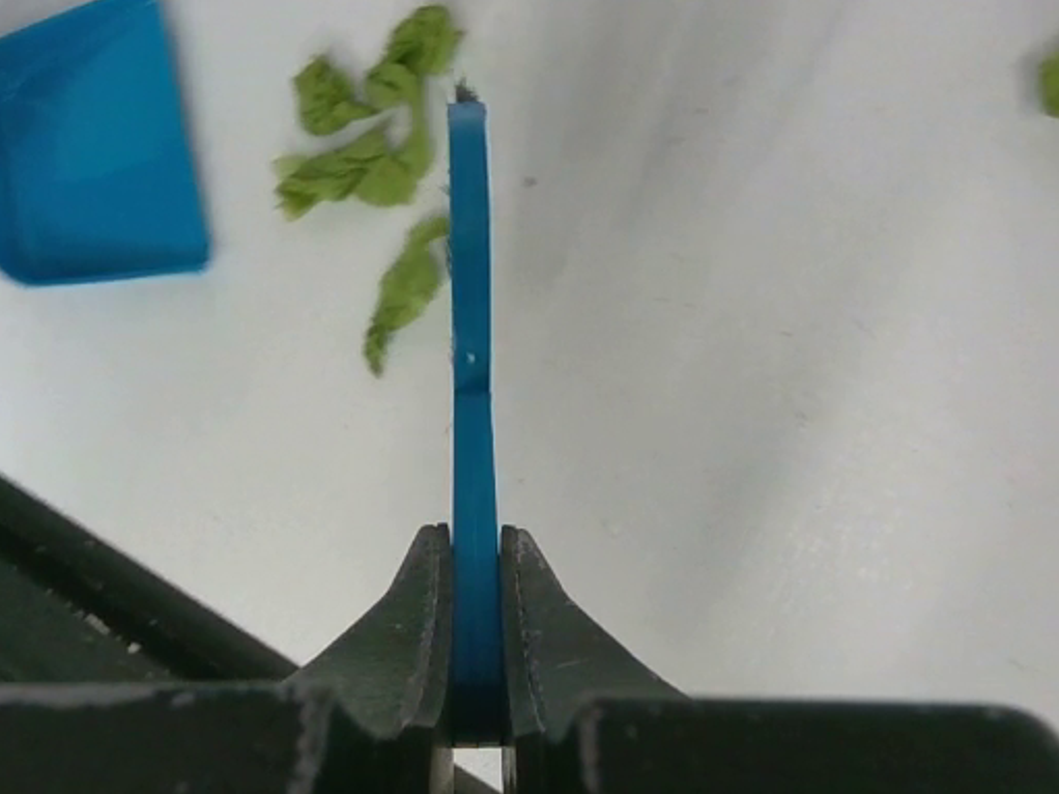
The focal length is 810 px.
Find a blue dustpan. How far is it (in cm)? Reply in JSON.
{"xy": [75, 179], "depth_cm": 39.4}
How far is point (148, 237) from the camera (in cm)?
38.6
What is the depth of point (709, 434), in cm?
32.5
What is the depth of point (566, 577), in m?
0.35
